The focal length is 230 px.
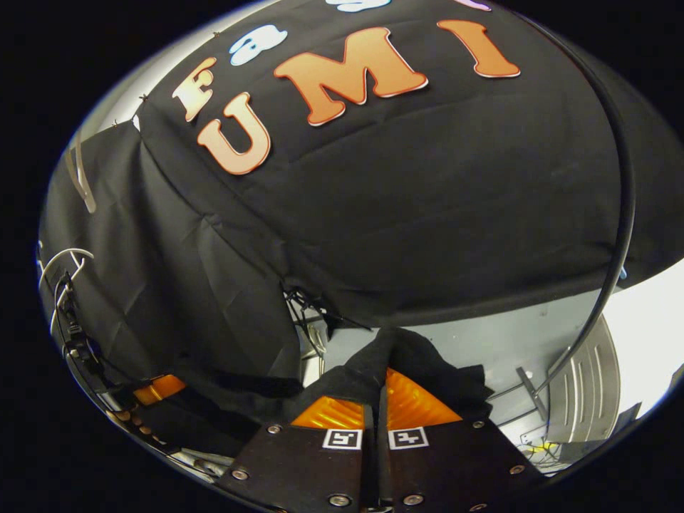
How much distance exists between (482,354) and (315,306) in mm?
890

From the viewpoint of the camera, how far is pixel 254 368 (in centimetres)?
95.4

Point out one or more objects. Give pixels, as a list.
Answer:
- white hanger [80,178]

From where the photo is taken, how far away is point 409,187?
2.236ft

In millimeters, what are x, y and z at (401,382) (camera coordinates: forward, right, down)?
(107, 31, 81)

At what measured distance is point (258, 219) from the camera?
979 mm

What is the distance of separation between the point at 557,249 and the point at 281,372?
1.503m

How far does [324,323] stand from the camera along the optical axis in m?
1.361

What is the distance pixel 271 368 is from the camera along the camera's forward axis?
1.021m

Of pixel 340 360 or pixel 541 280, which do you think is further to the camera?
pixel 340 360

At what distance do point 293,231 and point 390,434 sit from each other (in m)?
0.918

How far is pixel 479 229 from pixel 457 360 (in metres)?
0.704

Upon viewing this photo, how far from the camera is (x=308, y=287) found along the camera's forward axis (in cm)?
115.9

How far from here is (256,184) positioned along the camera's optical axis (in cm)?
79.7

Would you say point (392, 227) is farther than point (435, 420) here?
Yes

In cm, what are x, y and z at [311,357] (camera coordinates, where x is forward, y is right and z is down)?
(119.1, -18.9, 65.3)

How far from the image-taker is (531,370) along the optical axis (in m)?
0.632

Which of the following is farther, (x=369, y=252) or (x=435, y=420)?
(x=369, y=252)
